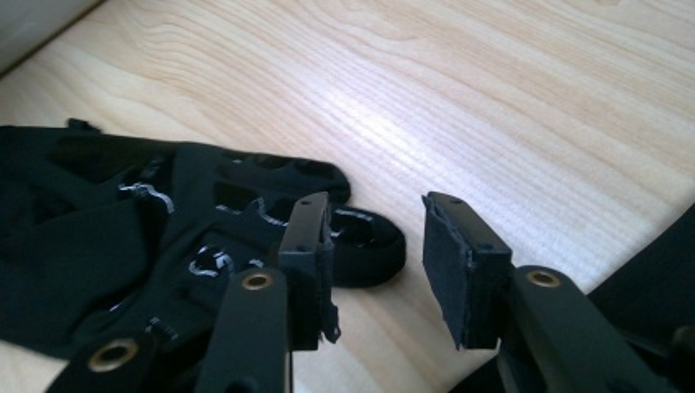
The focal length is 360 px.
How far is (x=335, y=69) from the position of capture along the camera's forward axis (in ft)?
0.564

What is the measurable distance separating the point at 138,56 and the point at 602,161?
0.238 m

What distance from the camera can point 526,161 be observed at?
5.29 inches

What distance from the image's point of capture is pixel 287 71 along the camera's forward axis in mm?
178

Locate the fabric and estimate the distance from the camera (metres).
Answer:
[166,238], 0.138 metres

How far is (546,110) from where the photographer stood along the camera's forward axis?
0.463 ft

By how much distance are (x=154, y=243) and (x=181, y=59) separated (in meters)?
0.113

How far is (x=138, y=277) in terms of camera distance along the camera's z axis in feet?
0.435

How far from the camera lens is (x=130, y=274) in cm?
13.3

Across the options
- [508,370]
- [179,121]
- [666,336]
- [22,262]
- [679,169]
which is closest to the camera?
[508,370]

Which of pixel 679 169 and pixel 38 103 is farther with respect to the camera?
pixel 38 103

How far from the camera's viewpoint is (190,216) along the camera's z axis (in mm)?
139

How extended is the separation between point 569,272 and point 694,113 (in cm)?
7.8

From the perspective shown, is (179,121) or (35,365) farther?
(179,121)

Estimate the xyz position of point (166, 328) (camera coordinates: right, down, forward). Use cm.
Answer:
(-5.4, 4.0, 10.6)

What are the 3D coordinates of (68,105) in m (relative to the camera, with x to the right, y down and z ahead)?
(-0.158, -0.052, 0.201)

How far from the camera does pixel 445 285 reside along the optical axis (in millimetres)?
82

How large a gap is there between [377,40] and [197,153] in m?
0.101
